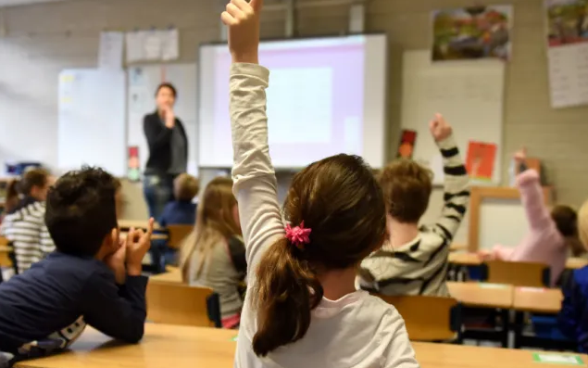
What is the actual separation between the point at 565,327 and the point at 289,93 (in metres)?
4.36

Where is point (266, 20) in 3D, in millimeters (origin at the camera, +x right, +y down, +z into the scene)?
(-289, -1685, 6513)

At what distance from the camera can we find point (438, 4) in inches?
233

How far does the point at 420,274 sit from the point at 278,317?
120 centimetres

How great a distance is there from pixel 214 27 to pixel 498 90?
3.01m

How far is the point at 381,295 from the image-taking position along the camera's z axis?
2.12m

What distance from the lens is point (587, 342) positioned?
7.49 feet

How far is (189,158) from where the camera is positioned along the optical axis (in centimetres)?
684

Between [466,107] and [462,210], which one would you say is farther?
[466,107]

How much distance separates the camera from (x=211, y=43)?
6509 millimetres

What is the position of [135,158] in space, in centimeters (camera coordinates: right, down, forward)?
(-182, -29, 714)

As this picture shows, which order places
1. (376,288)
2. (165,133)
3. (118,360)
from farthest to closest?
(165,133) → (376,288) → (118,360)

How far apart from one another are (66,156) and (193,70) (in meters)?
2.02

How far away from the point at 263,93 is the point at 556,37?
16.6 feet

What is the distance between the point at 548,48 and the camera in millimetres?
5595

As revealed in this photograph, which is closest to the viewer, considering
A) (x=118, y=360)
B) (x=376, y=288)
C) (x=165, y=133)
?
(x=118, y=360)

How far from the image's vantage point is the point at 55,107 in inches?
302

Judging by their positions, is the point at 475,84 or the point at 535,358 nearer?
the point at 535,358

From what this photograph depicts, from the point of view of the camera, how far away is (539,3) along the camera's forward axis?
5.63 meters

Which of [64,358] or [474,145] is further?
[474,145]

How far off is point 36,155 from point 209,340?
22.4 ft

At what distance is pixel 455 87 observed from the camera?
5.84m

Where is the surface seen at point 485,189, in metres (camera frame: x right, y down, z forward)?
(1.67, 0.05, 5.47)
